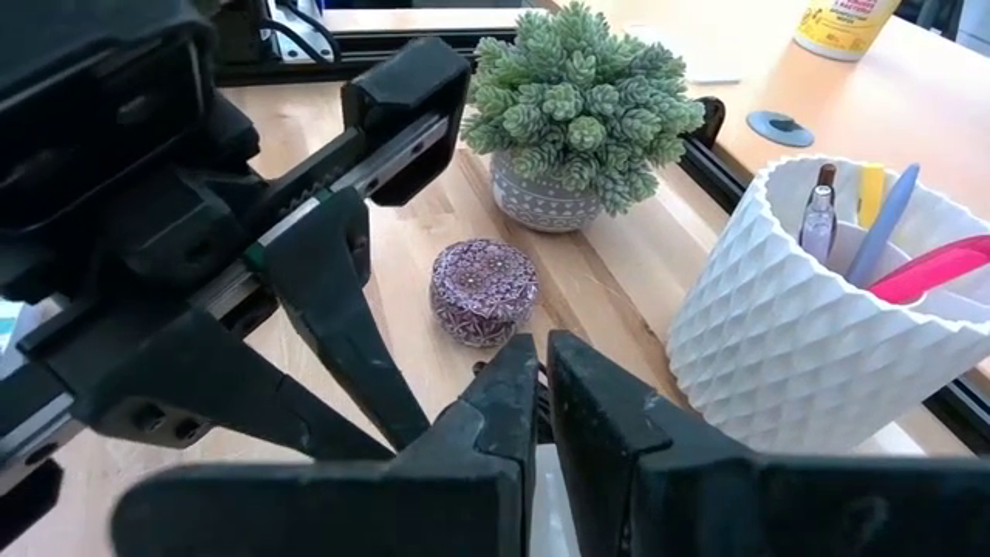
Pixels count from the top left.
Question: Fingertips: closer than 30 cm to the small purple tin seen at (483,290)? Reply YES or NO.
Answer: YES

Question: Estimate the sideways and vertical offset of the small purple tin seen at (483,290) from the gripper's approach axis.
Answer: 1.9 cm to the left; 4.8 cm down

